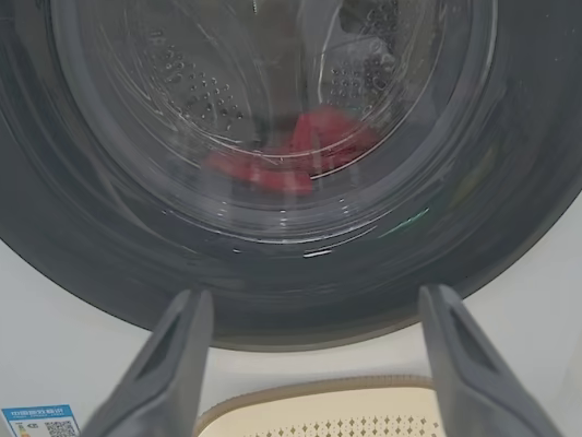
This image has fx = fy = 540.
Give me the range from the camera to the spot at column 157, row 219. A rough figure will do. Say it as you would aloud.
fifteen inches
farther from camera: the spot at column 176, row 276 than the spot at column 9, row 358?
no
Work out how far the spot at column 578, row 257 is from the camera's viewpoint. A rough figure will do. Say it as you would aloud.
seventeen inches
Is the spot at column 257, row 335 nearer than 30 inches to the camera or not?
yes
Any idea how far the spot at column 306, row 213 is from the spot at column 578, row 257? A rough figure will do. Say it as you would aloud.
nine inches
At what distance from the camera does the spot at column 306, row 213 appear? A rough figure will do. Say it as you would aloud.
seventeen inches
